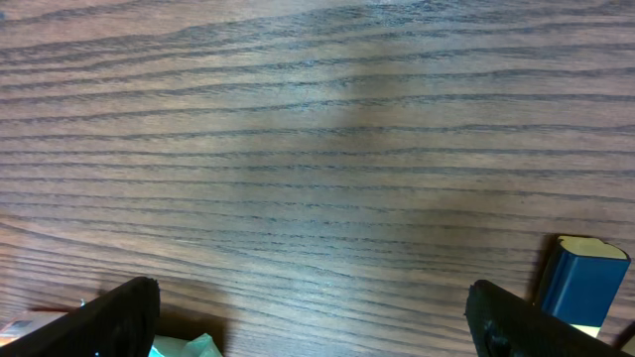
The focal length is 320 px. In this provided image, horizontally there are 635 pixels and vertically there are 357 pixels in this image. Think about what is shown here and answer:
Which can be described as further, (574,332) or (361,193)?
(361,193)

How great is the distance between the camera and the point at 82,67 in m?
0.14

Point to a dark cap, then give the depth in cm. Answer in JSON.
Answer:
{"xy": [585, 283], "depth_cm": 12.6}

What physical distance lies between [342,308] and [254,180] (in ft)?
0.26

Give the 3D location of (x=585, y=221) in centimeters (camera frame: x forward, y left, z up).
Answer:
(13.4, -11.4, -1.9)

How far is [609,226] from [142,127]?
0.21 m

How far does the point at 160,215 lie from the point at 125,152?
34mm

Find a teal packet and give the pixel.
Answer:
(184, 348)

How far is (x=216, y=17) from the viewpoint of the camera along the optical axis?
12.5cm

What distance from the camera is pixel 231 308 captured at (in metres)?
0.17

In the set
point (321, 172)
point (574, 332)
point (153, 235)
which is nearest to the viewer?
point (574, 332)

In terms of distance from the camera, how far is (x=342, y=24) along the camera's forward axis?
12.1 centimetres

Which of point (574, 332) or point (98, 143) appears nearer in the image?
point (574, 332)

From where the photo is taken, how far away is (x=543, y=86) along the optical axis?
0.12 meters

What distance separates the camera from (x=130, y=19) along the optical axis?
130 mm

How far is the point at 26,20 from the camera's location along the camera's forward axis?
0.14 metres

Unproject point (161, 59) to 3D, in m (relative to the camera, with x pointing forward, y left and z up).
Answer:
(0.134, 0.064, 0.049)

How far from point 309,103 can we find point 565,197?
11.3cm

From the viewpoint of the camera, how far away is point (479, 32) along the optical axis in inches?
4.57
